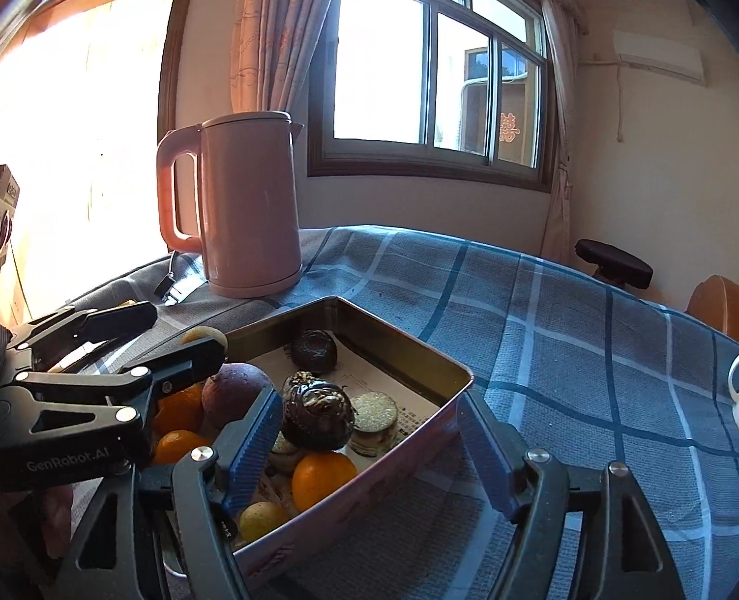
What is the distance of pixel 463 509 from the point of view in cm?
13.5

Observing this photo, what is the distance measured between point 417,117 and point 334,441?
1.52 meters

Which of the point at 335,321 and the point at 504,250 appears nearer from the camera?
the point at 335,321

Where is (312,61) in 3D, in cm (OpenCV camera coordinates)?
(-20.7, -89.1, 85.1)

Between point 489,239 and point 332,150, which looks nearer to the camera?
point 332,150

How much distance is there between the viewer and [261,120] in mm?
286

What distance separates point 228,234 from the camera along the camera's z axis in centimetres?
33.3

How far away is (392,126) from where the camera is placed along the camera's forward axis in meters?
1.24

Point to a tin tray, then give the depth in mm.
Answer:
(399, 351), 228 mm

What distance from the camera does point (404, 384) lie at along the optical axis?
23.3 cm

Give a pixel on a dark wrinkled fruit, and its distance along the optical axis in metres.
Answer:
(316, 415), 0.135 metres

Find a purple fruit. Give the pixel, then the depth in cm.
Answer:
(235, 393), 15.3 cm

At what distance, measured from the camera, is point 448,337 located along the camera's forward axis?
0.29 m

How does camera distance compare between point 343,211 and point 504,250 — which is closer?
point 504,250

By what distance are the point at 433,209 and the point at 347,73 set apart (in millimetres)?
777

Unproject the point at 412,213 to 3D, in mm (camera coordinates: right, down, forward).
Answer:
(201, -411, 1376)

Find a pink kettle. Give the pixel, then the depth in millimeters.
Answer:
(252, 201), 328 millimeters

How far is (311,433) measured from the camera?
0.437ft

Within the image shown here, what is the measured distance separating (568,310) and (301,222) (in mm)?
1013

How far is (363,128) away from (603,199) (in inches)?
75.99

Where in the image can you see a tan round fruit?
(201,333)

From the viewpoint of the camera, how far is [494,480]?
0.07 m
